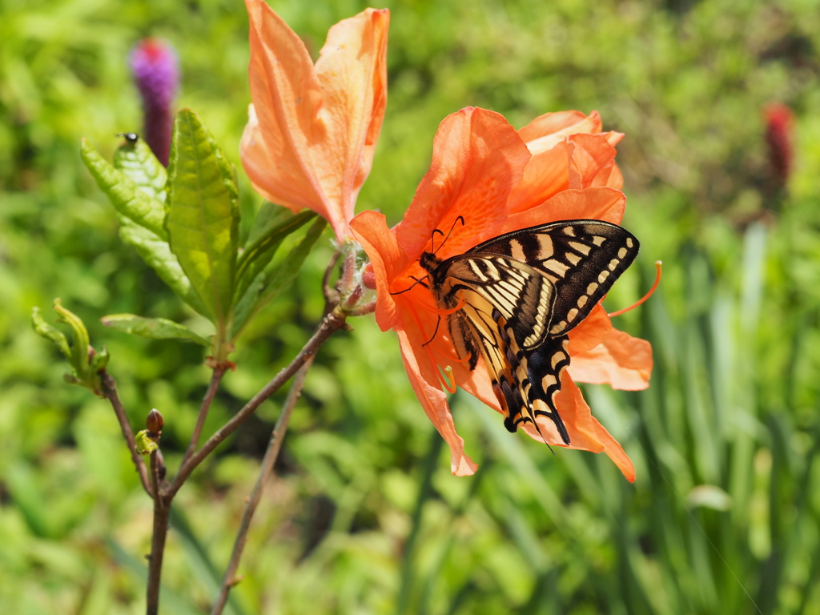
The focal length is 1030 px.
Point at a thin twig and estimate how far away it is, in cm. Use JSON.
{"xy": [260, 398], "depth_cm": 19.6}
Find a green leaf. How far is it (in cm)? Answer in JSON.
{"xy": [203, 214], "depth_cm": 21.5}
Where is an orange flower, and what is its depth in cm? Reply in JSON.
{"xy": [488, 212], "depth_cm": 22.8}
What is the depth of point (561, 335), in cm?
23.0
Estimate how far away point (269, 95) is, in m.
0.223
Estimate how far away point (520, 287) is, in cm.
22.8
